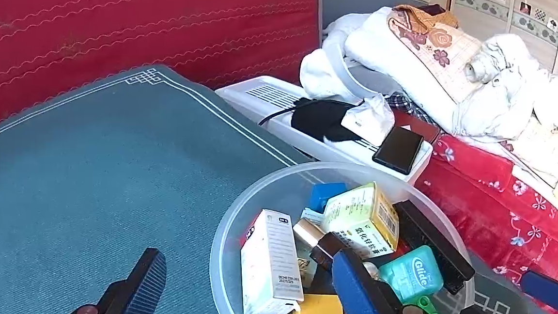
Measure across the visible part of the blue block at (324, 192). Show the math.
Real span ≈ 3.6 cm
Edge pixels: (308, 208), (335, 182)
Apparent span = √((335 − 308)² + (208 − 182)²) = 37 px
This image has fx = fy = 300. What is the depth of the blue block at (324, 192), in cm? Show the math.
Distance from the camera = focal length × real span / apparent span = 300 × 3.6 / 37 = 29.2 cm
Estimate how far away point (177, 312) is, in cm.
21.5
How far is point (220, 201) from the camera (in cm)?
30.9
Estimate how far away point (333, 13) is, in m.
1.295
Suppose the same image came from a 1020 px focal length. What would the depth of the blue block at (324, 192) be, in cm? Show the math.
Distance from the camera = focal length × real span / apparent span = 1020 × 3.6 / 37 = 99.2 cm
